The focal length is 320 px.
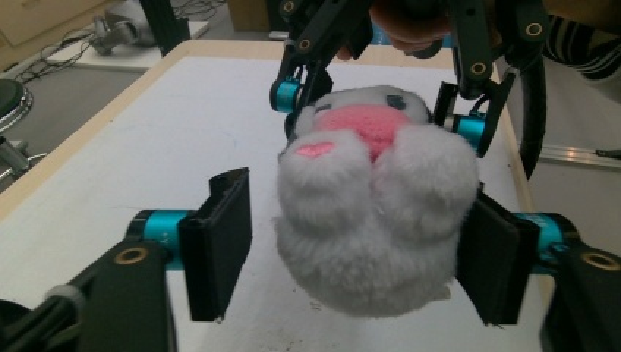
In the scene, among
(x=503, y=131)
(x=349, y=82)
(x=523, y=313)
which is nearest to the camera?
(x=523, y=313)

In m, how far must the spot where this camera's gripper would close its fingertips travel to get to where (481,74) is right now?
0.072

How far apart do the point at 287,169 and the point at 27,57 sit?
3.037 metres

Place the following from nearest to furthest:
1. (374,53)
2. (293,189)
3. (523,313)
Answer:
(293,189) → (523,313) → (374,53)

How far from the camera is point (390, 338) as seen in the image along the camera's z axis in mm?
225

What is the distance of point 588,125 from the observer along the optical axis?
133.7cm

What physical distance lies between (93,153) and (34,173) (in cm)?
8.3

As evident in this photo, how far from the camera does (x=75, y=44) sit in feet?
7.344

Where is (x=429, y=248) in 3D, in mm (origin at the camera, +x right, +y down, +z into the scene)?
(28, 17, 75)

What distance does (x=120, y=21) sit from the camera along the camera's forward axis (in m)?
1.943

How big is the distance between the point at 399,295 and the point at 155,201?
12.36 inches

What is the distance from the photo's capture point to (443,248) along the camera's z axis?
7.7 centimetres

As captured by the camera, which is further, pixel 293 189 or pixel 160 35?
pixel 160 35

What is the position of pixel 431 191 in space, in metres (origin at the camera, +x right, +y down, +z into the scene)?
(0.026, 0.003, 0.068)

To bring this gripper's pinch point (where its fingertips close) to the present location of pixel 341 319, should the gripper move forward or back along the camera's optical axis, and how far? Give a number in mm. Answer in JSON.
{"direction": "forward", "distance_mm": 123}

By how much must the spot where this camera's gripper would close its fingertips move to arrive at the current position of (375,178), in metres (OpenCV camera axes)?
(0.005, -0.007, -0.041)

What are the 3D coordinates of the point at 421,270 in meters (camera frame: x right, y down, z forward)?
(0.026, 0.022, 0.075)

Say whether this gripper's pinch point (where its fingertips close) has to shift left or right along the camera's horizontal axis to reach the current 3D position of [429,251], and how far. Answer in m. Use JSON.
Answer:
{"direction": "right", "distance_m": 0.019}

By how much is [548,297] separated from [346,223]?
0.251 metres

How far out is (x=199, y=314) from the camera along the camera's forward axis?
2.95 inches

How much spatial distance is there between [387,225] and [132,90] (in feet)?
1.920

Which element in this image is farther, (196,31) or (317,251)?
(196,31)

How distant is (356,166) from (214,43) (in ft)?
2.169

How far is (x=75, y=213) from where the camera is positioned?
33.0cm

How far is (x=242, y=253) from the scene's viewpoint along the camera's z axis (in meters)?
0.095

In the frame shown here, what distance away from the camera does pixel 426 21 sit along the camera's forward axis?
17.0 cm

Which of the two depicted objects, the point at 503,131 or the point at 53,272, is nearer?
the point at 53,272
